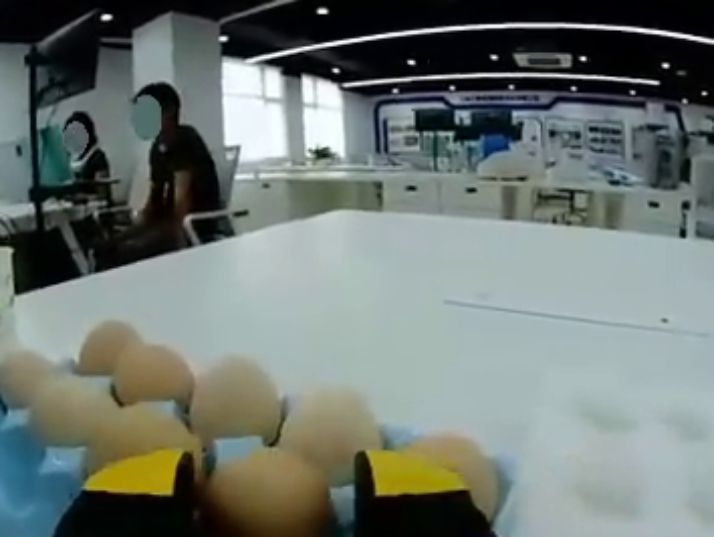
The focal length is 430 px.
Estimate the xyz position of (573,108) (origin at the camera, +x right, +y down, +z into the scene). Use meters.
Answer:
(3.218, -2.208, 5.261)

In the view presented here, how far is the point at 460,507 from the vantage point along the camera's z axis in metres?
0.084

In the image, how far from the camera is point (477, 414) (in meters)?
0.234

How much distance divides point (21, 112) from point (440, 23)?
195.96 inches

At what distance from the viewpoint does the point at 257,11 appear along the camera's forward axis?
3.994 meters

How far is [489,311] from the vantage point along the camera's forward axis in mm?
398

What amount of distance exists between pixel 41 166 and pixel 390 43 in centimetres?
496.5

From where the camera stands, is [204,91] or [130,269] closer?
[130,269]

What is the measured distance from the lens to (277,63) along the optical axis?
5.307 meters

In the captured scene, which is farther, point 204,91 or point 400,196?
point 204,91

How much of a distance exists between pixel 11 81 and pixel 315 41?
12.480 feet

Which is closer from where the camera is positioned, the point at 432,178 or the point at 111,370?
the point at 111,370

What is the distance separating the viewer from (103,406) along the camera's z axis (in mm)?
144

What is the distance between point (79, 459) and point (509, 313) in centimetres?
36.6

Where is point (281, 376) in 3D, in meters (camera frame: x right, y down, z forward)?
(-0.050, 0.073, 0.279)

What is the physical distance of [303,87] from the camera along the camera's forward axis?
5.536 meters

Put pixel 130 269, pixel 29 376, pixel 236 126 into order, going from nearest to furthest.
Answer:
pixel 29 376 < pixel 130 269 < pixel 236 126

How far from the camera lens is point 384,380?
0.275m

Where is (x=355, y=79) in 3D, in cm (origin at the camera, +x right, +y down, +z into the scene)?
(6.6, -265.5, 563.5)

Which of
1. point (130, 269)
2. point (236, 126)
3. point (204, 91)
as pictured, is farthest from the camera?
point (236, 126)

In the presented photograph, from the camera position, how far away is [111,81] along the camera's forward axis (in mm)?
4188

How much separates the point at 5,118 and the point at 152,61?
5.744 feet

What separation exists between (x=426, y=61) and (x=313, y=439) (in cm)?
637.2
